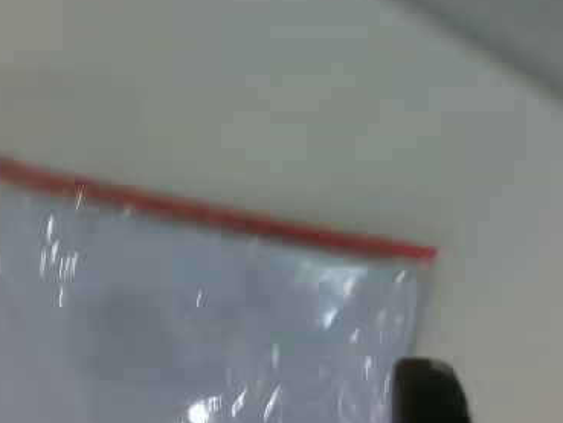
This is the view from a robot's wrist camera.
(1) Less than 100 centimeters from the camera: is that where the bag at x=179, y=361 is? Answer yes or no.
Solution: yes
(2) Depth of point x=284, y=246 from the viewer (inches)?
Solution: The depth is 24.6 inches.
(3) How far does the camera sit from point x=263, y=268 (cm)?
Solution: 62.3 centimeters.
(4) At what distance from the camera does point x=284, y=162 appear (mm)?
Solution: About 642 millimeters.
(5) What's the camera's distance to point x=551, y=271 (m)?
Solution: Roughly 0.604 meters.
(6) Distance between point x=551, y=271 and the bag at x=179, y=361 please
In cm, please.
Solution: The distance is about 24.7 centimeters.
